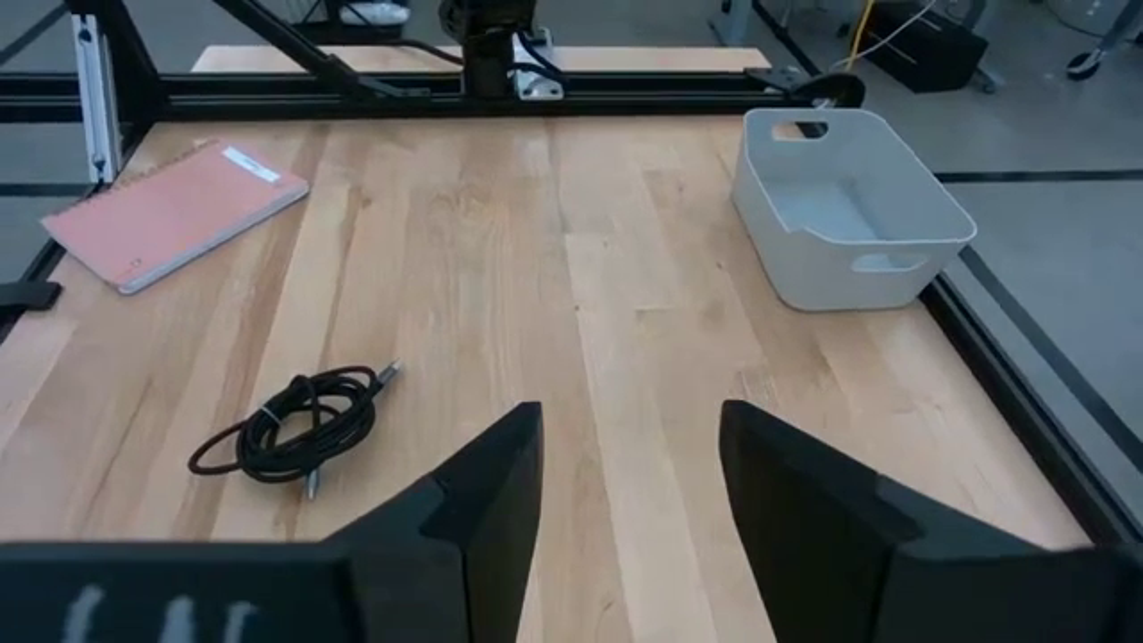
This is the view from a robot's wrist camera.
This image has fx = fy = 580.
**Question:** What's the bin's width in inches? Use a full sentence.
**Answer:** The real-world width of the bin is close to 8.5 inches.

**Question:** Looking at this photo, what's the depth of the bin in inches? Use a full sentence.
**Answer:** From the lens, the bin is about 22.2 inches away.

